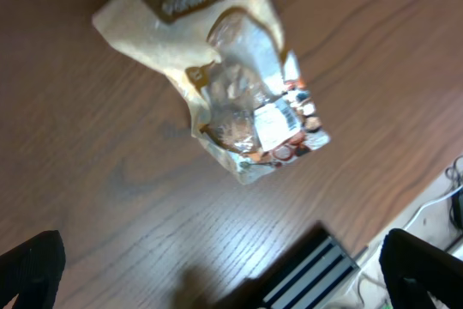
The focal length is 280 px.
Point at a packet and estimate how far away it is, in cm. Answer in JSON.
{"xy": [209, 42], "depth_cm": 23.6}
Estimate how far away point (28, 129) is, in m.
0.257
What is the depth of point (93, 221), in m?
0.278
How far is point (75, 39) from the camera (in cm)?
25.2
